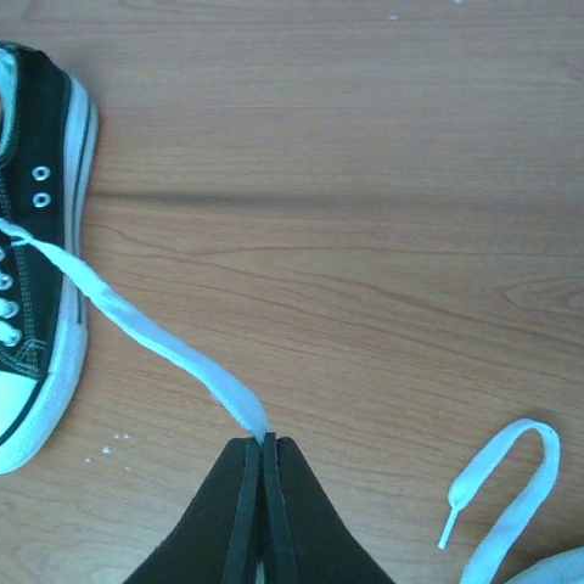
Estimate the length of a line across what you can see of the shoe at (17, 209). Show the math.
True size ≈ 24.9 cm
Edges: (6, 471), (25, 46)
Apparent size = √((25 - 6)² + (471 - 46)²) = 425 px
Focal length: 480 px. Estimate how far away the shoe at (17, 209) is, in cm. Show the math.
Distance from the camera = focal length × true size / apparent size = 480 × 24.9 / 425 = 28.1 cm
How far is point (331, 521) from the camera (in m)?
0.06
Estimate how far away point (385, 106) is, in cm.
26.7
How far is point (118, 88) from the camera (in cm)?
33.0
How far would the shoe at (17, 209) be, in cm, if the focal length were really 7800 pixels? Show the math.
Distance from the camera = focal length × true size / apparent size = 7800 × 24.9 / 425 = 457.0 cm
